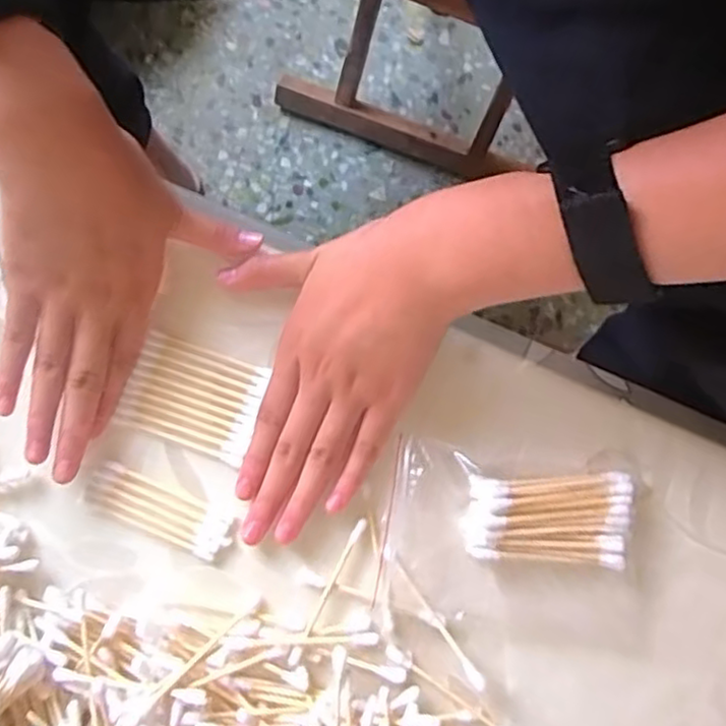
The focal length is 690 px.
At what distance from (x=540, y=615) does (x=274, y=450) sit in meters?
0.143

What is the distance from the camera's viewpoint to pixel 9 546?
12.93 inches

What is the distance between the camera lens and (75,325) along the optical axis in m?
0.313

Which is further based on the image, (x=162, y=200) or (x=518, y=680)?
(x=518, y=680)

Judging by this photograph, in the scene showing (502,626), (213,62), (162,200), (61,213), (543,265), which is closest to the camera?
(543,265)

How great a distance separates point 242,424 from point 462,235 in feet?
0.476

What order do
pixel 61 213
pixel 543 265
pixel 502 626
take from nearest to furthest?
1. pixel 543 265
2. pixel 61 213
3. pixel 502 626

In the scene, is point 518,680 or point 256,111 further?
point 256,111

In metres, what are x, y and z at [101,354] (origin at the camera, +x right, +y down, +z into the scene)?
(-0.121, -0.007, 0.319)

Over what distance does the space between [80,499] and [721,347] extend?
0.290 meters

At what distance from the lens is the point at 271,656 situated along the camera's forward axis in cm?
33.2

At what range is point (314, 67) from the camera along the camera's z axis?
2.460 feet

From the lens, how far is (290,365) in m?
0.322

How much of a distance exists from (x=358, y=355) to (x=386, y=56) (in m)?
0.571

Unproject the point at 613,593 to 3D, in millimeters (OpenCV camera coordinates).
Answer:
(114, 101, 339)

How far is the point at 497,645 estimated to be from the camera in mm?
342

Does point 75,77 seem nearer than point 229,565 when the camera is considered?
Yes

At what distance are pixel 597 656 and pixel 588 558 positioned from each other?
1.79 inches

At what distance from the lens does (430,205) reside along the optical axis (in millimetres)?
274

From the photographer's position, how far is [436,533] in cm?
34.0

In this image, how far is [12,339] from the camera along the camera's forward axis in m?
0.309

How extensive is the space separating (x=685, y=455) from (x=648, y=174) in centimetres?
16.9

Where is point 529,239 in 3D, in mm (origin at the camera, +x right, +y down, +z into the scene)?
(60, -47, 248)
